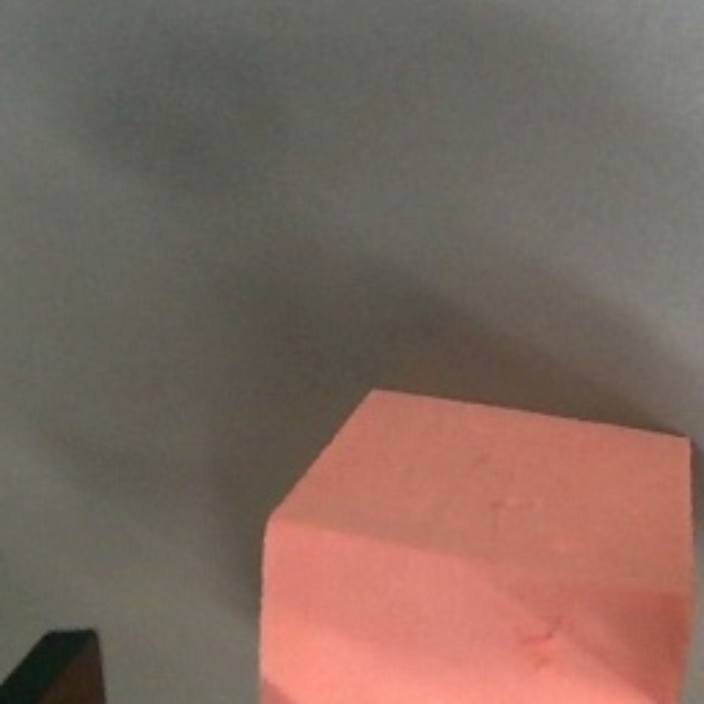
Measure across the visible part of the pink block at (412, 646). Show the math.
Actual size ≈ 6.1 cm
Edges: (262, 624), (681, 686)
Size in pixels = √((681 - 262)² + (686 - 624)²) = 424 px
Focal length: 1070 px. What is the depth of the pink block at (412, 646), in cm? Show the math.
Distance = focal length · actual size / size in pixels = 1070 · 6.1 / 424 = 15.4 cm
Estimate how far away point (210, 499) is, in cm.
21.8
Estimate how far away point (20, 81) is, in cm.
20.7
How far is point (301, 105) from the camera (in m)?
0.198
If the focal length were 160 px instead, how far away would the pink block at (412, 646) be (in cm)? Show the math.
Distance = focal length · actual size / size in pixels = 160 · 6.1 / 424 = 2.3 cm
